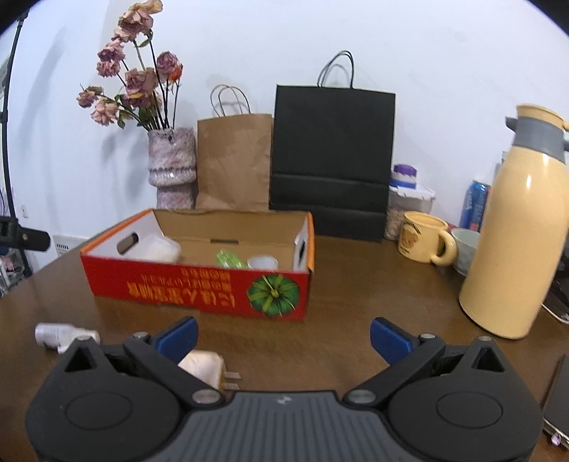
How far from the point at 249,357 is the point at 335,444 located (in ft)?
0.763

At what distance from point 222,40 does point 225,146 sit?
326mm

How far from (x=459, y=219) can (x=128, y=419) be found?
77.6cm

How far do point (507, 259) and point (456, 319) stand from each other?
0.375 feet

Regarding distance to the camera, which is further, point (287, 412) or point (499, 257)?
point (499, 257)

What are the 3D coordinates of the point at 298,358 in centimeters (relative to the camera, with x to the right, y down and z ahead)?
(1.3, 10.5, 26.1)

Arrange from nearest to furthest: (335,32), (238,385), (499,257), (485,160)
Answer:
(238,385) → (499,257) → (335,32) → (485,160)

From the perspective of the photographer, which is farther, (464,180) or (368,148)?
(464,180)

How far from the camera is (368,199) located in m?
0.527

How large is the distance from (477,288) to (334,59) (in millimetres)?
583

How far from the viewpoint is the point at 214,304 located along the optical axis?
309 mm

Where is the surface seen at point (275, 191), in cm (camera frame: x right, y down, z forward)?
(-2.2, -14.2, 56.7)

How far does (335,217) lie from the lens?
1.832ft

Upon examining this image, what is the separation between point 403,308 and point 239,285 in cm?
22.7

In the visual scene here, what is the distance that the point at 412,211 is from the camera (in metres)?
0.513

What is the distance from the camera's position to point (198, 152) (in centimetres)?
63.0

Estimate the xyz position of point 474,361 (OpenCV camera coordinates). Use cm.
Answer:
(6.0, 3.3, 6.4)

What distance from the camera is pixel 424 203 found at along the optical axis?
50.9cm

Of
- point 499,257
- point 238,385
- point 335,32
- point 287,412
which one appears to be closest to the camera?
point 287,412

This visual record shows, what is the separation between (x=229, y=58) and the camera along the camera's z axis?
54.3cm

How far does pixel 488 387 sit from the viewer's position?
48mm

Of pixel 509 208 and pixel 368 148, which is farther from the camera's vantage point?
pixel 368 148

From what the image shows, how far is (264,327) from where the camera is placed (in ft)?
0.991
